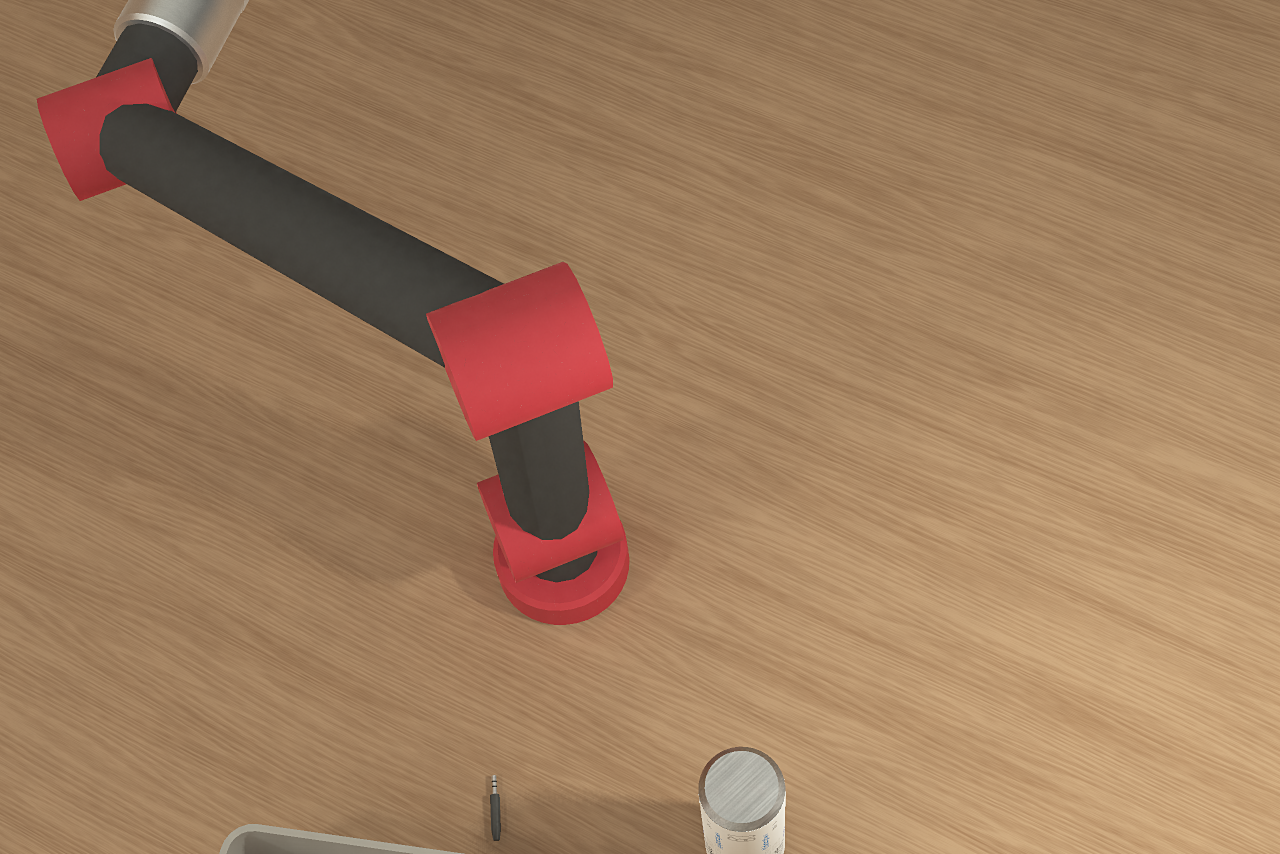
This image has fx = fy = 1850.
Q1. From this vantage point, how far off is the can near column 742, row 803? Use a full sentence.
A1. In camera coordinates, the can near column 742, row 803 has a depth of 1.1 m.

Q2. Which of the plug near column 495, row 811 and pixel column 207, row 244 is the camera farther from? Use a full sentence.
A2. Of the plug near column 495, row 811 and pixel column 207, row 244, the one with the larger depth is pixel column 207, row 244.

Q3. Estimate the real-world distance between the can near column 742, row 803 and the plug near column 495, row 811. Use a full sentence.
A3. distance from the can near column 742, row 803 to the plug near column 495, row 811 is roughly 0.2 m

